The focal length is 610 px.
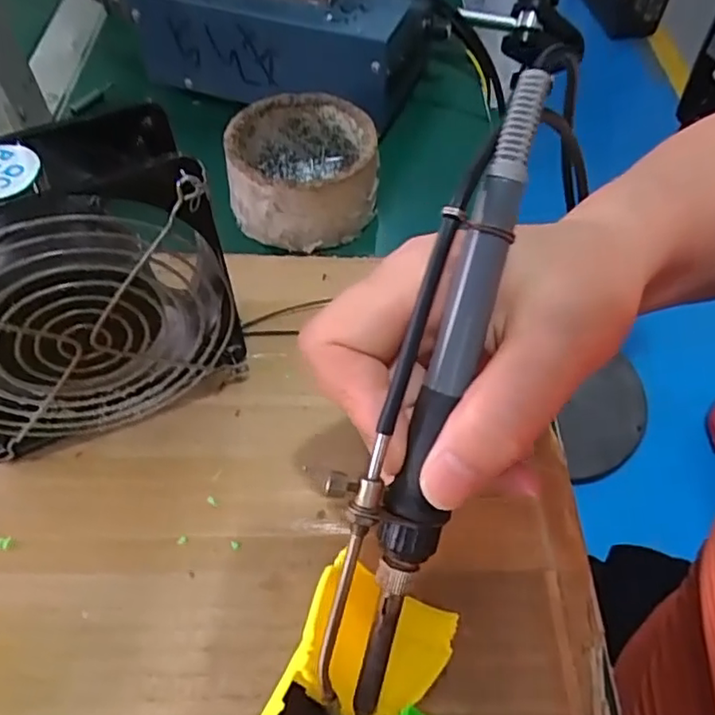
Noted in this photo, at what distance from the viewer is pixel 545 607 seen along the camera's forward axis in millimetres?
240

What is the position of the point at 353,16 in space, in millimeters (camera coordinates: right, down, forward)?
(-2, -212, 380)

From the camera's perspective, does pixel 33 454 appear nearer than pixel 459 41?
Yes

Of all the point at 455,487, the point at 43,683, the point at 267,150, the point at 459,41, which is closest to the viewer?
the point at 455,487

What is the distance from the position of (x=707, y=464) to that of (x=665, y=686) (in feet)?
3.27

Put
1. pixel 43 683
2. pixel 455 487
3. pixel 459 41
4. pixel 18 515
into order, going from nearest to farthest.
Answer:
pixel 455 487 → pixel 43 683 → pixel 18 515 → pixel 459 41

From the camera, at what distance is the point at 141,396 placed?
0.27m

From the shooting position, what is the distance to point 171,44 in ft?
1.39

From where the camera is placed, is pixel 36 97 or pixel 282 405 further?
pixel 36 97

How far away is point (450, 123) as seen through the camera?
44.1 centimetres

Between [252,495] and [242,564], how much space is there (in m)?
0.03

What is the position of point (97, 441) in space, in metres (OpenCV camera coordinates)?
(-0.116, 0.038, 0.273)

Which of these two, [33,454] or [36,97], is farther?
[36,97]

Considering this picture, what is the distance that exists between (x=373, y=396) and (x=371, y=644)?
0.08m

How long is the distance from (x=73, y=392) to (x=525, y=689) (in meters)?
0.21

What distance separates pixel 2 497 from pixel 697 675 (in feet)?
1.04

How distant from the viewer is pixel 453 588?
0.24m

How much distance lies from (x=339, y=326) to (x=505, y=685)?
14.7cm

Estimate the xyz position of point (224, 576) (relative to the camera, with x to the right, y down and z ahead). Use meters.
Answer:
(-0.053, 0.087, 0.243)

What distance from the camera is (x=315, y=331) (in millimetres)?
188

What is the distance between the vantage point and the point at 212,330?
259mm

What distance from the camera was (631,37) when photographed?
1.69m

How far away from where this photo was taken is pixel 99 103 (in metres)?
0.44
